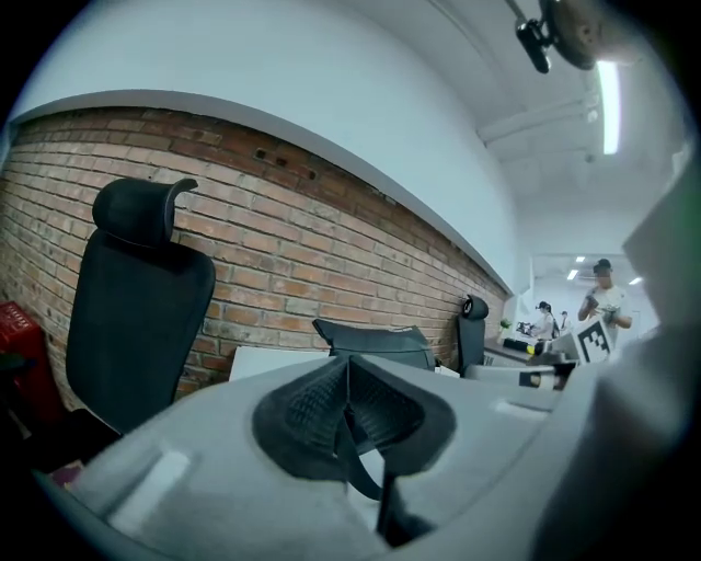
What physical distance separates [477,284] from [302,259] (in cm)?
147.8

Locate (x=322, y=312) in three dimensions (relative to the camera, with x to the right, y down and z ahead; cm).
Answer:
(-9.7, 12.4, 57.7)

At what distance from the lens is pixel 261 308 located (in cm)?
47.6

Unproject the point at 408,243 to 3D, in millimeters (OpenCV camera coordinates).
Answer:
(283, -168, 770)

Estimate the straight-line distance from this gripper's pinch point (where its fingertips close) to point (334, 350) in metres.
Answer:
0.124

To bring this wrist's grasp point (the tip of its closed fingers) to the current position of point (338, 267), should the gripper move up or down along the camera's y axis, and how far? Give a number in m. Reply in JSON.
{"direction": "up", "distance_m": 0.091}

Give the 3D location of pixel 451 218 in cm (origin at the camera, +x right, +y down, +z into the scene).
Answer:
(50.9, -29.8, 72.3)

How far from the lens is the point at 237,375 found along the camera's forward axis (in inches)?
12.52

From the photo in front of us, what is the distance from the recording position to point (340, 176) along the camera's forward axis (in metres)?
0.576

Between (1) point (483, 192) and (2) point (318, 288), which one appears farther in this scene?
(1) point (483, 192)

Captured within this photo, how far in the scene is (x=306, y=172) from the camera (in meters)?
0.513

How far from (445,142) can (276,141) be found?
2.933 feet

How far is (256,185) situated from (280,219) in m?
0.136

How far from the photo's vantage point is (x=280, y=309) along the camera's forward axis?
506 mm

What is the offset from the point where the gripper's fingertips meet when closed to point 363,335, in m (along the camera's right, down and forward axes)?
(0.015, 0.046, 0.165)

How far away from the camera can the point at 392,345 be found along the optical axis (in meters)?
0.302

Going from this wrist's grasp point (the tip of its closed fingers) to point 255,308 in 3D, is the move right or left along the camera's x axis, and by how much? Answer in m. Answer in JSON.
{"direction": "left", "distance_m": 0.299}

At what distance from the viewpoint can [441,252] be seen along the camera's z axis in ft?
3.032

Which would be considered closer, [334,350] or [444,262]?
[334,350]

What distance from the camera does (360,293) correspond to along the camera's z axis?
2.138 ft

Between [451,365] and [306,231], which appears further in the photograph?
[451,365]

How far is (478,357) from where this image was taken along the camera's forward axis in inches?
38.49

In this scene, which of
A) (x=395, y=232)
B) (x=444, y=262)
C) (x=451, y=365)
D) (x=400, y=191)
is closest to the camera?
(x=400, y=191)

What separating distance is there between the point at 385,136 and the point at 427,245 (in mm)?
580

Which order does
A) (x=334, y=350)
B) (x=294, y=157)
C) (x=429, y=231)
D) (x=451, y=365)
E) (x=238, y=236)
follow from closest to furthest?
(x=334, y=350) < (x=238, y=236) < (x=294, y=157) < (x=429, y=231) < (x=451, y=365)

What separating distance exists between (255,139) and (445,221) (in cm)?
84.9

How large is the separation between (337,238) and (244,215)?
1.047 feet
